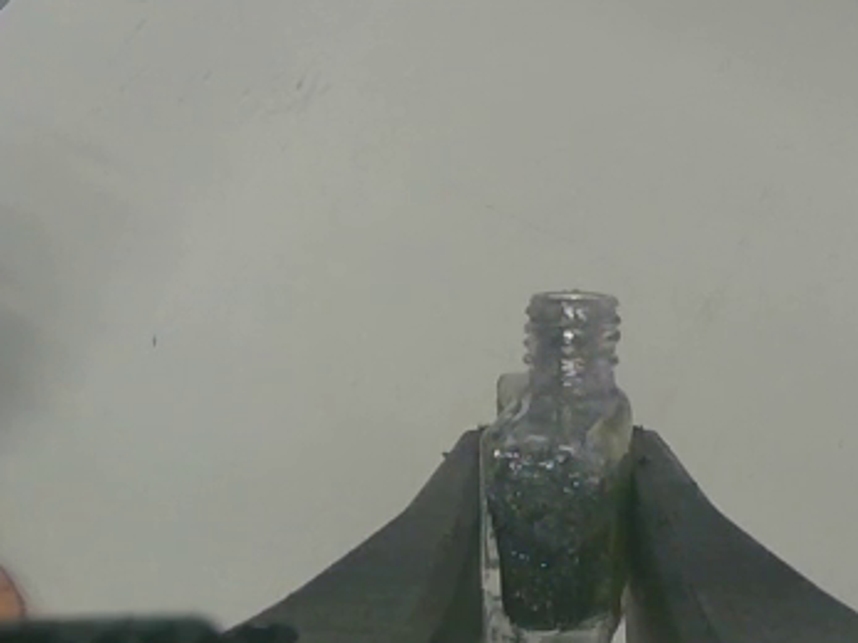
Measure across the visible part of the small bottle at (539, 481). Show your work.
True span ≈ 1.8 cm
Edge pixels: (483, 481), (629, 481)
Apparent span = 629 − 483 = 146 px
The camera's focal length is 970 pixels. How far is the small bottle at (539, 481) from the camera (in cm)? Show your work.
Distance = focal length × true span ÷ apparent span = 970 × 1.8 ÷ 146 = 12.0 cm
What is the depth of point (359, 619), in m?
0.077
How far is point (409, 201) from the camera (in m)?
0.617
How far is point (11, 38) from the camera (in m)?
0.711
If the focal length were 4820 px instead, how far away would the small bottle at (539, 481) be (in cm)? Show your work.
Distance = focal length × true span ÷ apparent span = 4820 × 1.8 ÷ 146 = 59.4 cm
